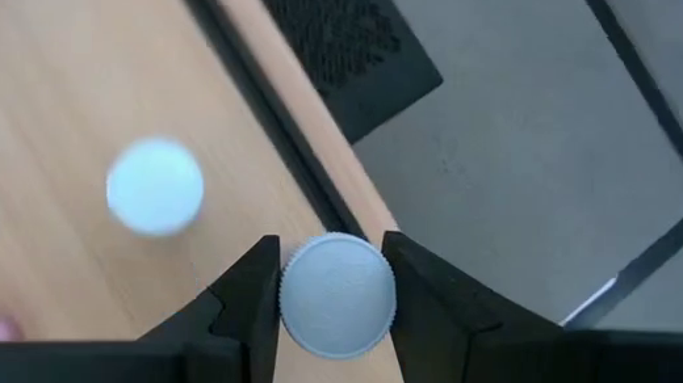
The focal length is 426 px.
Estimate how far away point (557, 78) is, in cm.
128.0
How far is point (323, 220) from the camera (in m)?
0.197
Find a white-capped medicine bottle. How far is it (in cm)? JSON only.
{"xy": [338, 295], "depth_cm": 9.1}
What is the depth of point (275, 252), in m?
0.095
